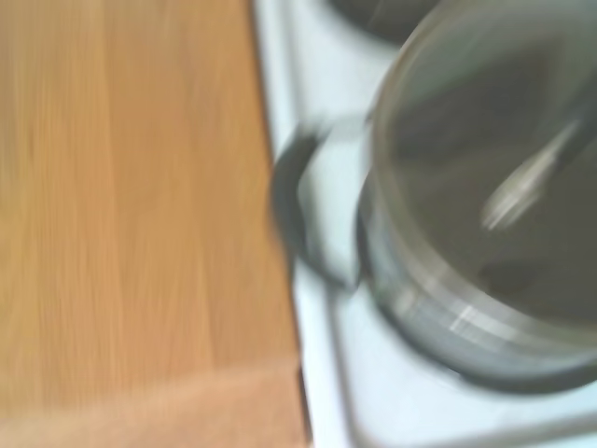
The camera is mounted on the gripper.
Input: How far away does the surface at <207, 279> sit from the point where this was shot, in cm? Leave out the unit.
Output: 37.1
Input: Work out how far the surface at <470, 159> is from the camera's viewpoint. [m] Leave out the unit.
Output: 0.309
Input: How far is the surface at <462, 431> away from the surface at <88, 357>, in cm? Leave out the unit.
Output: 23.7
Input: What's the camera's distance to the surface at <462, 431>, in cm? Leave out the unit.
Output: 33.5
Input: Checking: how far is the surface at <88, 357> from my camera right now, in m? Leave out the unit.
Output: 0.361
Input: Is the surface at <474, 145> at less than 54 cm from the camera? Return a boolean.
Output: true
